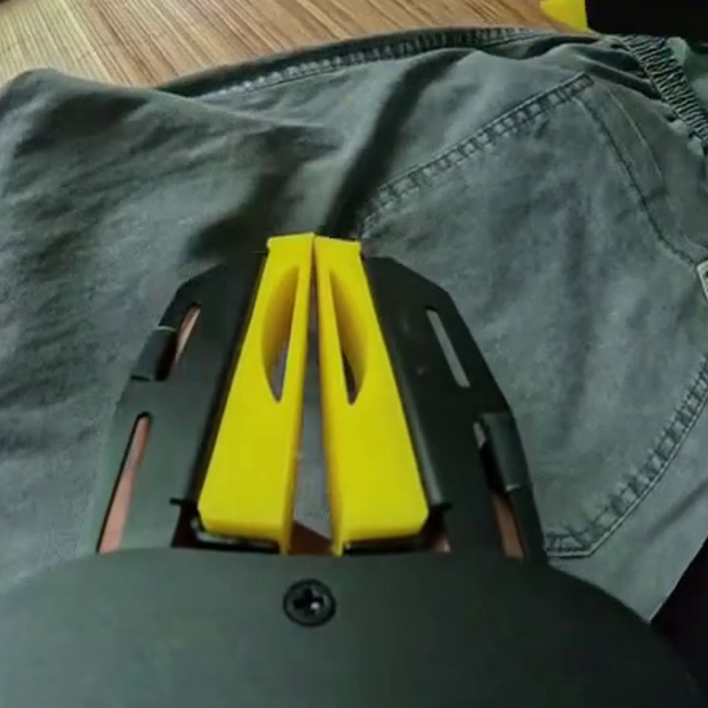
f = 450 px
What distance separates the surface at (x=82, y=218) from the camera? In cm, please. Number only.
17.7
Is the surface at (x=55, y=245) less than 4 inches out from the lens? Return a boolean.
False
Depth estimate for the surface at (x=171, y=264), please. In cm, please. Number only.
18.2
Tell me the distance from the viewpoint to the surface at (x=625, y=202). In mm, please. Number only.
242
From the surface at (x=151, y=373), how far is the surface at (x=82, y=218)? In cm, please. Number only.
14.2
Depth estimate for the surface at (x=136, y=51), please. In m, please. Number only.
0.231
